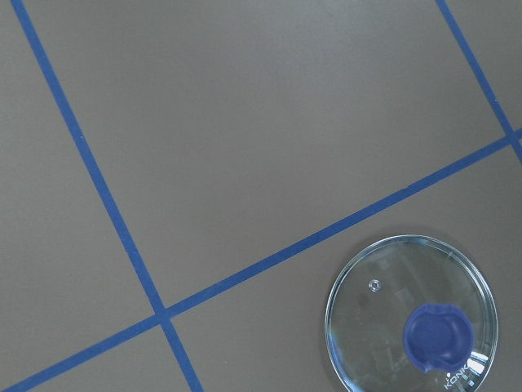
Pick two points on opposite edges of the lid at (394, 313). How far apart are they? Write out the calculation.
Actual span ≈ 17.6 cm
Edges: (326, 313), (496, 313)
Span in the image = 496 - 326 = 170 px
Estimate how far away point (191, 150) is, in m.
0.372
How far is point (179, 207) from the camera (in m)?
0.366
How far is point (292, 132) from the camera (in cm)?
38.3
